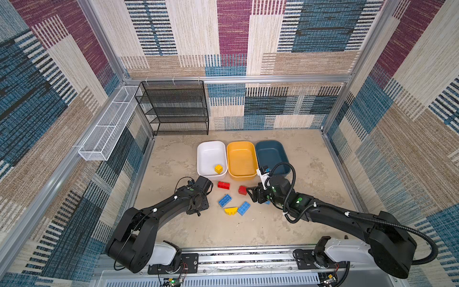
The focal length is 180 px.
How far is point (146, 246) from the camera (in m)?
0.428
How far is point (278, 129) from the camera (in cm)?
127.2
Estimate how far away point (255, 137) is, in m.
1.204
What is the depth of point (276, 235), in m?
0.821
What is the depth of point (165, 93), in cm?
104.6
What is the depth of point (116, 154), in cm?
89.6
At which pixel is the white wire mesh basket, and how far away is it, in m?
(126, 100), 0.912 m
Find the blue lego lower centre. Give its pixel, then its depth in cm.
(245, 206), 88.7 cm
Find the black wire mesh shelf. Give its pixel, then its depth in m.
(171, 107), 1.122 m
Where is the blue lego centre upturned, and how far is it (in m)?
(225, 200), 0.908 m
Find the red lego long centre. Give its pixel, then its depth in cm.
(220, 184), 95.4 cm
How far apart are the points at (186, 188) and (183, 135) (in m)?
0.624
